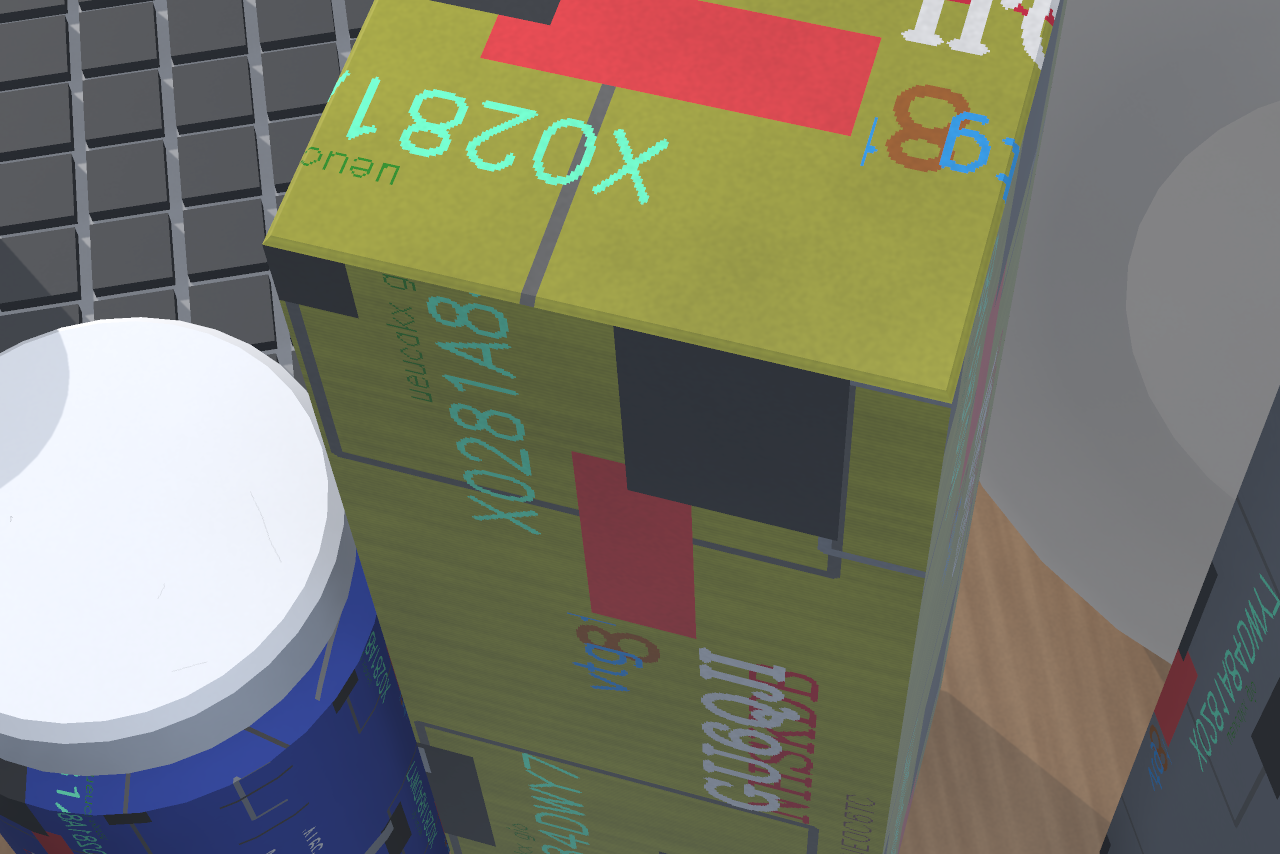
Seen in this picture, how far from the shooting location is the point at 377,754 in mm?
345

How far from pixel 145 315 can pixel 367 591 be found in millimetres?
150

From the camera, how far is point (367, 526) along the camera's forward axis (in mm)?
282

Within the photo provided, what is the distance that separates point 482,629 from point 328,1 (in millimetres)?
234

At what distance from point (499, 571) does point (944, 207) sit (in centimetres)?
8.1

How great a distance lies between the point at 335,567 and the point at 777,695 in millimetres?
64

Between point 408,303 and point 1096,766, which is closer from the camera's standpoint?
point 408,303

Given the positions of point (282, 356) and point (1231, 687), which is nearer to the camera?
point (1231, 687)

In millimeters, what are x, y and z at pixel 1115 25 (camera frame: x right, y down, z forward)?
(100, -85, 485)

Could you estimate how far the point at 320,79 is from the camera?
484mm

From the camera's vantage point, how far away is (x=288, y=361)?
452 mm

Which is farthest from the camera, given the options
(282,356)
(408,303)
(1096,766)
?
(282,356)

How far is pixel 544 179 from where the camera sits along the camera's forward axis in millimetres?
234

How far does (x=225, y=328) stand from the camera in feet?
1.487

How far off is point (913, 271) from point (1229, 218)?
0.873 feet

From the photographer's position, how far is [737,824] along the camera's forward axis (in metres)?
0.332

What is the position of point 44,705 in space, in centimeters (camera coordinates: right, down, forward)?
(-7.7, 3.6, 29.8)

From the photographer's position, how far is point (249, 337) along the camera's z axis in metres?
0.452

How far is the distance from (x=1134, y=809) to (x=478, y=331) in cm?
19.0

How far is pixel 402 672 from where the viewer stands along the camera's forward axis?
0.320 metres

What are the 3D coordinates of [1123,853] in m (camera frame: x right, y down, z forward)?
(0.082, 0.073, 0.392)

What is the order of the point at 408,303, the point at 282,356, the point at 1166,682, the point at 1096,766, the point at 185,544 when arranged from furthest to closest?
1. the point at 282,356
2. the point at 1096,766
3. the point at 1166,682
4. the point at 185,544
5. the point at 408,303

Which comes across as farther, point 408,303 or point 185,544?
point 185,544
